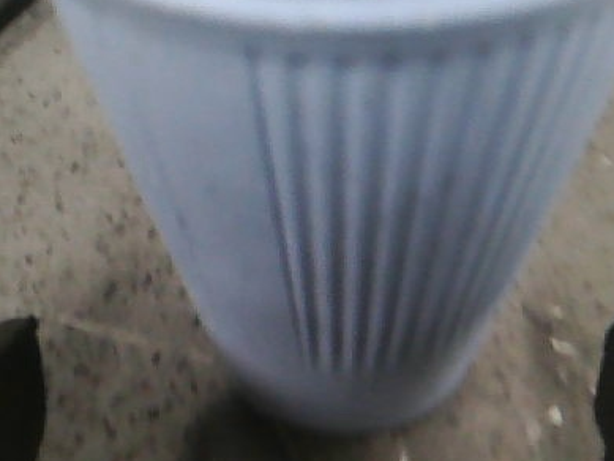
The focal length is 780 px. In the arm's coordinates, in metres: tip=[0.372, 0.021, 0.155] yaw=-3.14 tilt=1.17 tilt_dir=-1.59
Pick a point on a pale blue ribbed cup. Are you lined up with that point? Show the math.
Pale blue ribbed cup: pixel (352, 21)
Spot straight below the gripper: (341, 374)
Gap right in the image ≈ -0.003 m
Gap up in the image ≈ -0.008 m (measured in the arm's xy plane; from this camera angle, the point appears above the landing spot)
Image right, in the arm's axes = (cos(yaw), sin(yaw)) = (cos(-3.14), sin(-3.14)) = (-1.000, -0.002)
Image up, in the arm's axes = (-sin(yaw), cos(yaw)) = (0.002, -1.000)
Move = gap right × image right + gap up × image up = -0.003 × (-1.000, -0.002) + (-0.008) × (0.002, -1.000) = (0.003, 0.008) m
Target = tip + move = (0.372, 0.021) + (0.003, 0.008) = (0.375, 0.029) m
Length of the move = √(0.003² + 0.008²) = 0.009 m
Lined up (within 0.02 m)? 0.009 < 0.02, so yes
